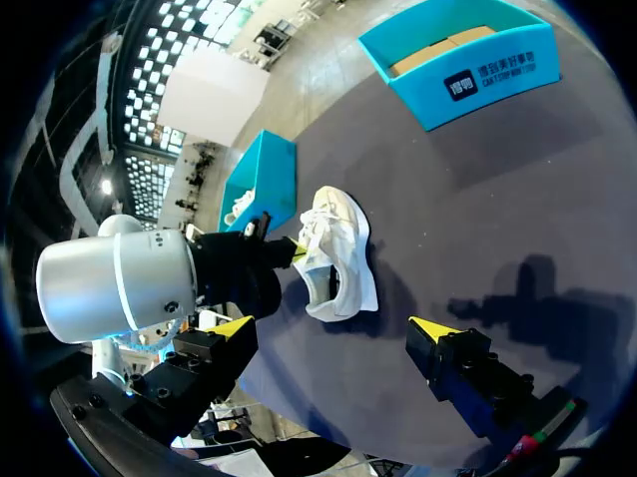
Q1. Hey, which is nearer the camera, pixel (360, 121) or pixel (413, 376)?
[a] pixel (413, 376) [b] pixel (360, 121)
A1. [a]

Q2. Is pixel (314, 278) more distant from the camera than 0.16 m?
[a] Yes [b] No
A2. [a]

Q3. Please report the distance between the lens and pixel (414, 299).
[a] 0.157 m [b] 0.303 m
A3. [b]

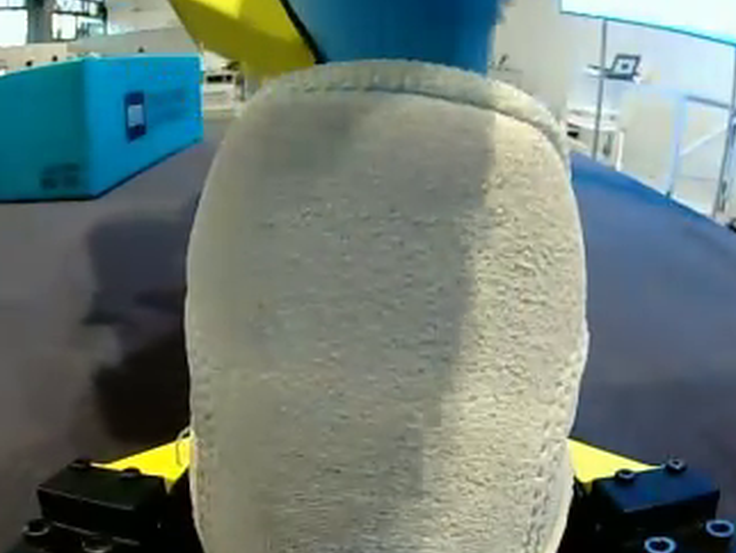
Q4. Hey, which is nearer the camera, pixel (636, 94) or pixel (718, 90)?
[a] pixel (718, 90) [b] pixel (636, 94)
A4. [a]

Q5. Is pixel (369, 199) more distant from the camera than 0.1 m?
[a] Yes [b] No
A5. [b]

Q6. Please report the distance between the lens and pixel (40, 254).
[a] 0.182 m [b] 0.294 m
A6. [b]

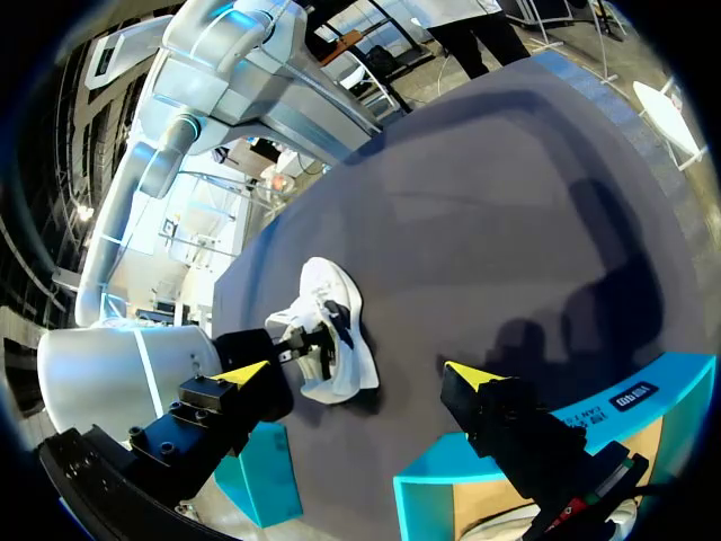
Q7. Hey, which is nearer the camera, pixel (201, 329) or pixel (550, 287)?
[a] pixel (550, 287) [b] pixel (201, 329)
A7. [b]

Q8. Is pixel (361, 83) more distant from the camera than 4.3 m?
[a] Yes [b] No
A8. [b]

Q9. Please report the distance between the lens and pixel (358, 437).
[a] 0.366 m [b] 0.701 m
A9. [a]

